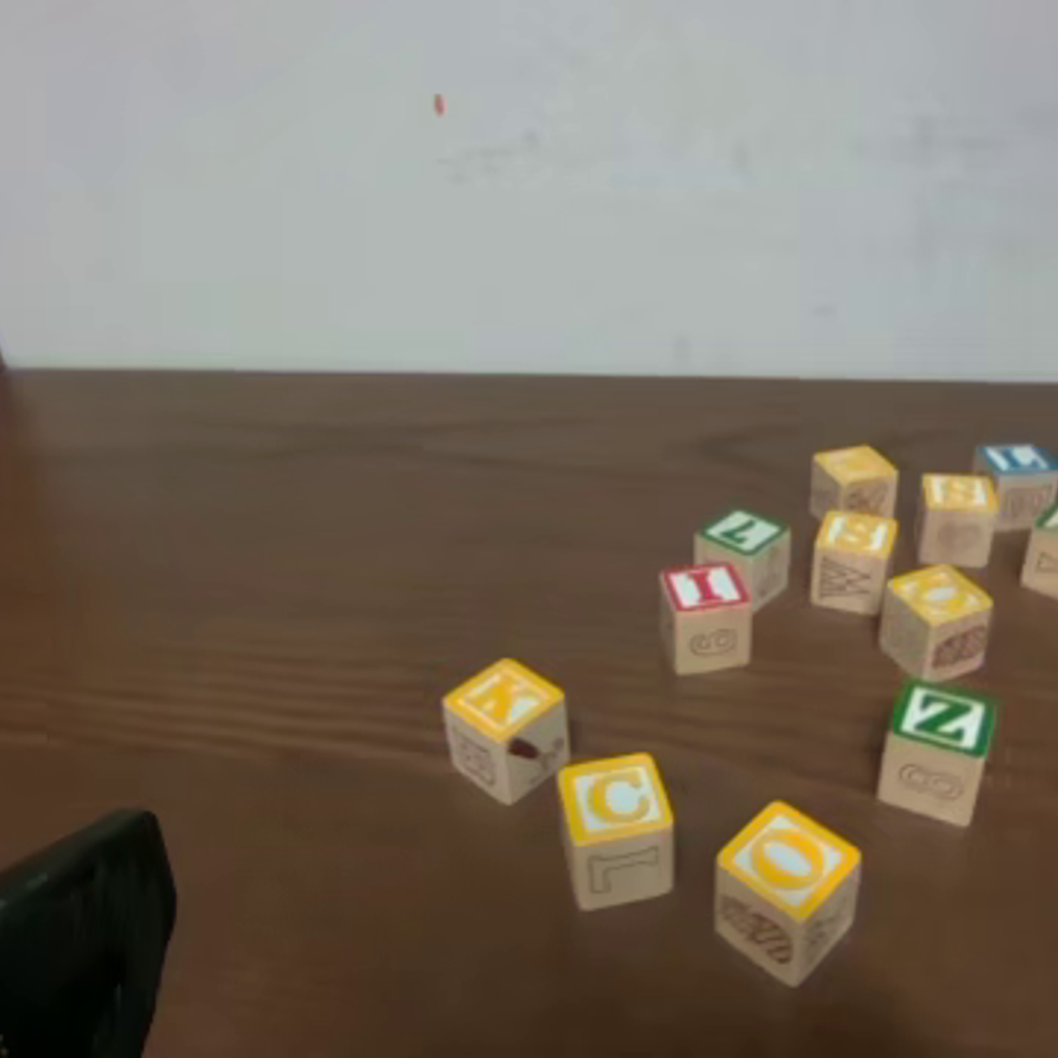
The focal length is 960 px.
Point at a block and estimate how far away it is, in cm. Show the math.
Location: (792, 862)
Opposite edges: (739, 951), (827, 833)
Size in pixels = sqrt((827 - 739)**2 + (951 - 833)**2) = 147 px
Real size ~ 4.1 cm
Distance from the camera = focal length * real size / size in pixels = 960 * 4.1 / 147 = 26.8 cm
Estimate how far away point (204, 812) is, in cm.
31.9
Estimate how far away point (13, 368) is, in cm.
68.3
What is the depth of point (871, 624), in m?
0.39
